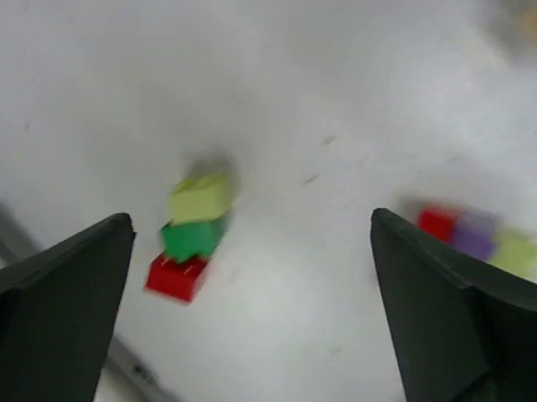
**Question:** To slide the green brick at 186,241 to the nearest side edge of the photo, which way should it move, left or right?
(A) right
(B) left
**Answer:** (B) left

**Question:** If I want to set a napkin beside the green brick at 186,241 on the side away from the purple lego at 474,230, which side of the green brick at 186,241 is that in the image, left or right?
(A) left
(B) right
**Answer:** (A) left

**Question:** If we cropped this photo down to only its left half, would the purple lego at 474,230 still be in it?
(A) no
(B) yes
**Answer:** (A) no

